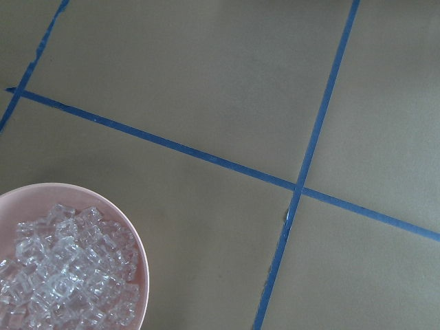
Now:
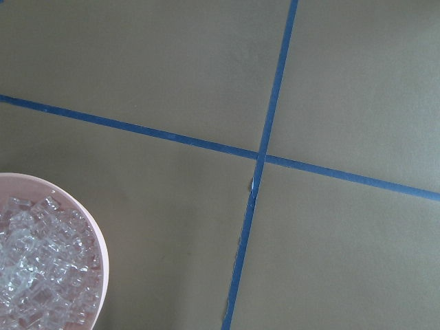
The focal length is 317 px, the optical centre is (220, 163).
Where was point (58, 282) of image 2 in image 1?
[95, 292]
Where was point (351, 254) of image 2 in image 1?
[378, 295]
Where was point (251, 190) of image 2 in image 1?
[285, 220]
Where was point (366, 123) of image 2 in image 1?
[403, 166]
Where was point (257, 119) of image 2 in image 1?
[298, 152]
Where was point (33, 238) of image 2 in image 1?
[76, 247]
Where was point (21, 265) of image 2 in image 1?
[63, 273]
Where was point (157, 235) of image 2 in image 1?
[190, 254]
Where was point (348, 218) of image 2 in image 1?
[378, 259]
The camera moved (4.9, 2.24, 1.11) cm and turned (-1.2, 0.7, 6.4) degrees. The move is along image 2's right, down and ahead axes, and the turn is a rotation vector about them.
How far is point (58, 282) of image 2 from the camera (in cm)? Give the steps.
Same point in image 1: (95, 292)
Lens distortion: small
Without the rotation = (95, 292) rotated by (1.2, -0.7, -6.4) degrees = (106, 298)
Disparity in x = 106 − 58 = 48 px
Pixels from centre = 106 − 220 = -114 px
Depth = (focal length × move right − pixels from centre × move ahead) ÷ disparity = (317 × 4.9 − (-114) × 1.11) ÷ 48 = (1553.3 − (-126.54)) ÷ 48 = 1679.84 ÷ 48 = 35.0 cm
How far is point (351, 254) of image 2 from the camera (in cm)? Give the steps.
Same point in image 1: (378, 295)
Lens distortion: small
Without the rotation = (378, 295) rotated by (1.2, -0.7, -6.4) degrees = (385, 269)
Disparity in x = 385 − 351 = 34 px
Pixels from centre = 385 − 220 = 165 px
Depth = (focal length × move right − pixels from centre × move ahead) ÷ disparity = (317 × 4.9 − 165 × 1.11) ÷ 34 = (1553.3 − 183.15) ÷ 34 = 1370.15 ÷ 34 = 40.3 cm
